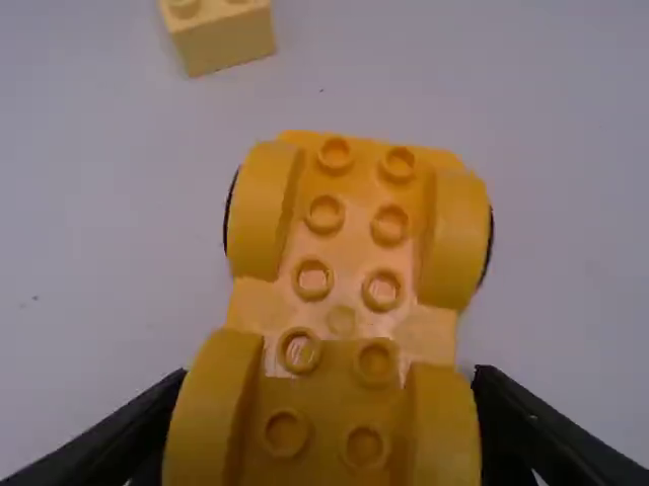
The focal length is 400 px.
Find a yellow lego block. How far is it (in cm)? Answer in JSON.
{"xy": [217, 34], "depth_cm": 12.5}
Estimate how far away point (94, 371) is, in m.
0.10
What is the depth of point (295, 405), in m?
0.08
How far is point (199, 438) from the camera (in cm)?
6.8
